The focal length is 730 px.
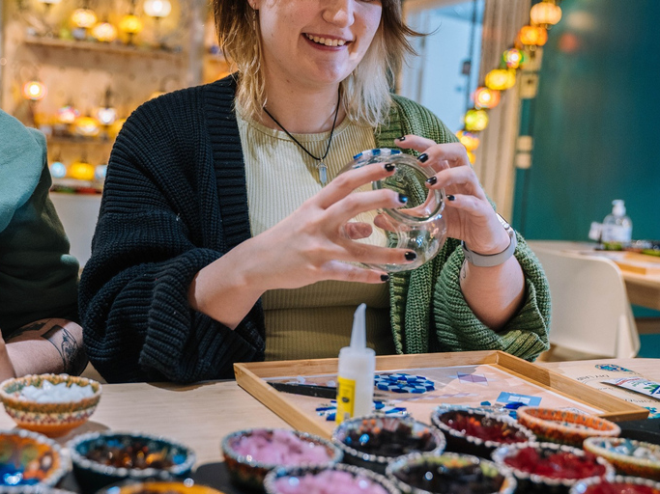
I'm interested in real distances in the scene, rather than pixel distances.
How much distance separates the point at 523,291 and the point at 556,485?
745 millimetres

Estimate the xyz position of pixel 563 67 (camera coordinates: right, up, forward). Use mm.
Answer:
(1704, 1313, 5257)

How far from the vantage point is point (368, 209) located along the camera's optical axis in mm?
877

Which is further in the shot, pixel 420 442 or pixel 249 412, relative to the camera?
pixel 249 412

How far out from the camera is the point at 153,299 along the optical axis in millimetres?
1058

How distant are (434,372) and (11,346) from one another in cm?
64

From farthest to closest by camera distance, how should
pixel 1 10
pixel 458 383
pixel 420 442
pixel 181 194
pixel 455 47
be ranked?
pixel 455 47, pixel 1 10, pixel 181 194, pixel 458 383, pixel 420 442

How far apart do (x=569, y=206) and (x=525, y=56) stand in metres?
1.22

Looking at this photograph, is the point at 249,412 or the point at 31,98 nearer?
the point at 249,412

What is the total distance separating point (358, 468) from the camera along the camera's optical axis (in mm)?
613

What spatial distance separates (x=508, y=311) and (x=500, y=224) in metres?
0.21

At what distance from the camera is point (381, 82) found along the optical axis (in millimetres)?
1527

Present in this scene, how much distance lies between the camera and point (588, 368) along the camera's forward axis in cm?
128

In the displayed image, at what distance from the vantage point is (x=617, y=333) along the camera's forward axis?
274 cm

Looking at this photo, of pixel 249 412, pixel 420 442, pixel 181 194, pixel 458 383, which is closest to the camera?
pixel 420 442

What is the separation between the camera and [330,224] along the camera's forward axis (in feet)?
2.93

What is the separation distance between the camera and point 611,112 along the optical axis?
4700mm

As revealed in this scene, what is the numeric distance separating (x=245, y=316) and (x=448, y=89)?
18.6ft

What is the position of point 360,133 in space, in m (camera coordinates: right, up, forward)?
(0.07, 0.24, 1.54)

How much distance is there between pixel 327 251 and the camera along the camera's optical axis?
2.97ft

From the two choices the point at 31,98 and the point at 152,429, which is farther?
the point at 31,98

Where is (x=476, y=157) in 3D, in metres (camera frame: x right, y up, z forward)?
(1.21, 0.73, 5.94)

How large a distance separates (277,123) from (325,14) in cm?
27
